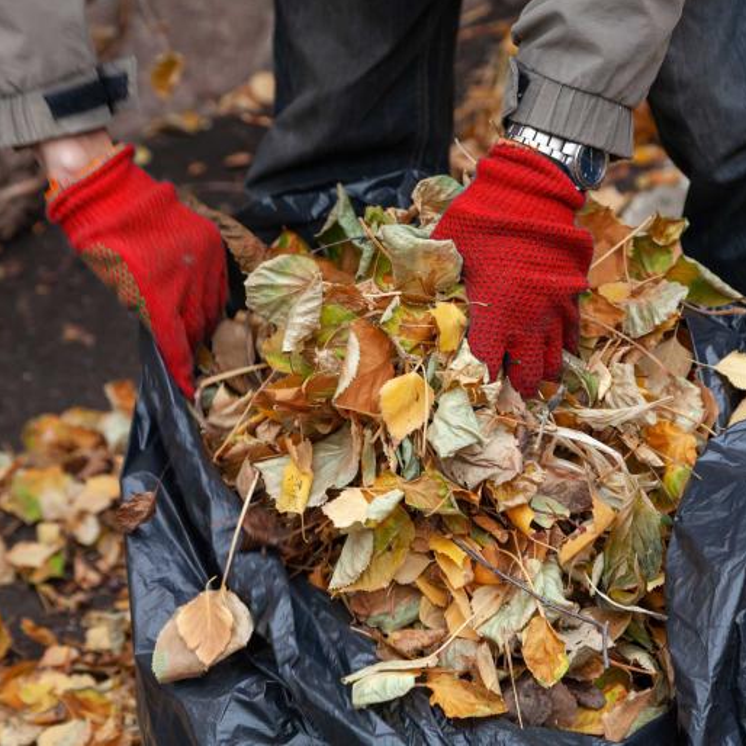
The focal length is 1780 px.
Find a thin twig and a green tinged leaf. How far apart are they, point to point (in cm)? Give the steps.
Thin twig: at (540, 598), depth ≈ 124.4 cm
Green tinged leaf: at (633, 550), depth ≈ 124.9 cm
Offset in the image plane ≈ 7.3 cm
Depth offset = 124.9 − 124.4 = 0.5 cm
Straight-line distance = √(offset in the image plane² + depth offset²) = √(7.3² + 0.5²) = 7.3 cm
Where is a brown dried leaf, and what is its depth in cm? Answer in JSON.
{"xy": [367, 369], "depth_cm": 126.6}
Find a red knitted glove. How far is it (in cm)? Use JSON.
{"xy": [520, 261], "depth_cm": 125.4}
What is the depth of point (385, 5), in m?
1.52
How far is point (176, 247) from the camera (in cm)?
138.7
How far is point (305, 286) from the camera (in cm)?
134.0
